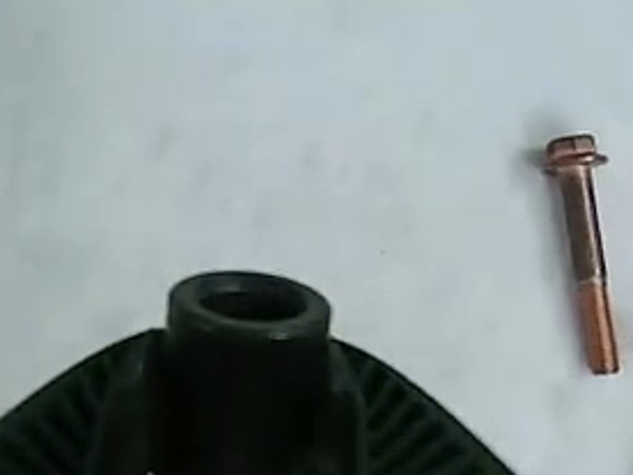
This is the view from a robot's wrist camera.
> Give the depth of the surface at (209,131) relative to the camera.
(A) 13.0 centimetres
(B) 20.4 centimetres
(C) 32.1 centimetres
C
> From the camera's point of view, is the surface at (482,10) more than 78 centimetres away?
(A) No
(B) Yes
A
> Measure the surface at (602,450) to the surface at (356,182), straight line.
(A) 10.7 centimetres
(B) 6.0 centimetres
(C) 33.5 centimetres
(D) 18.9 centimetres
A
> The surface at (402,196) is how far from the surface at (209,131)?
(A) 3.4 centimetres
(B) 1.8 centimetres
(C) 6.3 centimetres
C
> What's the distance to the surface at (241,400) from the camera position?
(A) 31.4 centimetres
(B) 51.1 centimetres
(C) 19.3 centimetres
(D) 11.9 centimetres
D
